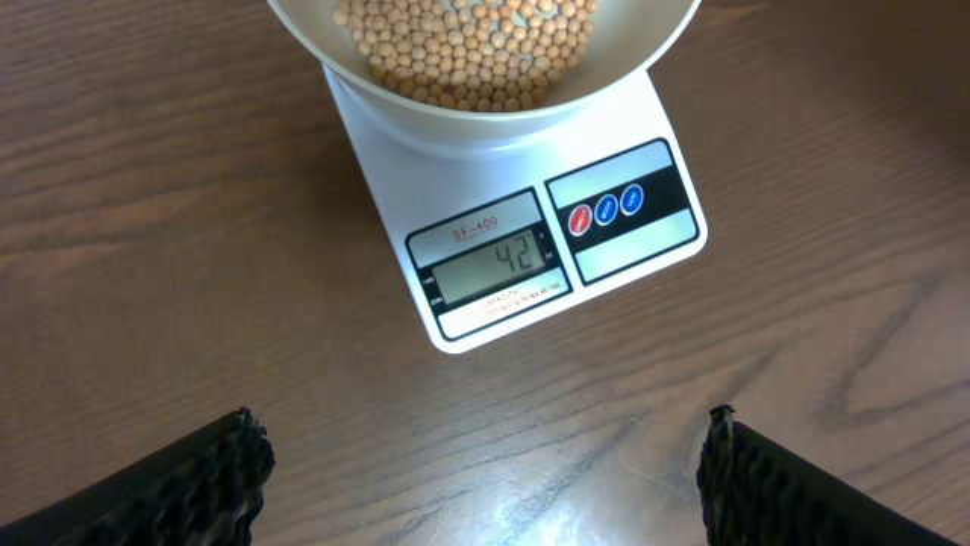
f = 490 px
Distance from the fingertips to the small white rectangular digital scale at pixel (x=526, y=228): 6.1 inches.
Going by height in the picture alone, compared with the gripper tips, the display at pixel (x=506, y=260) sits higher.
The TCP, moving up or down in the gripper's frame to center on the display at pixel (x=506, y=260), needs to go 1.1 inches down.
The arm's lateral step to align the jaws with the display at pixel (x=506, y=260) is 0.4 inches right.
